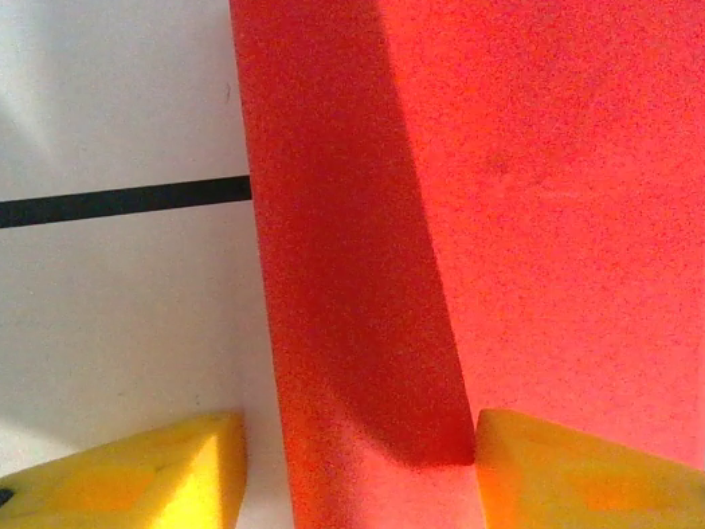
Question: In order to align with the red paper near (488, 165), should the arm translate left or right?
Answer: right

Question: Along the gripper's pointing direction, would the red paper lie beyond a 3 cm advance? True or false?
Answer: false

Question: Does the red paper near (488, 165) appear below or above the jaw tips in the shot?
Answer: above

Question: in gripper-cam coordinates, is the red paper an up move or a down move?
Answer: up

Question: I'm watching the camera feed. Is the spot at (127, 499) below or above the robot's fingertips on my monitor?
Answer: below

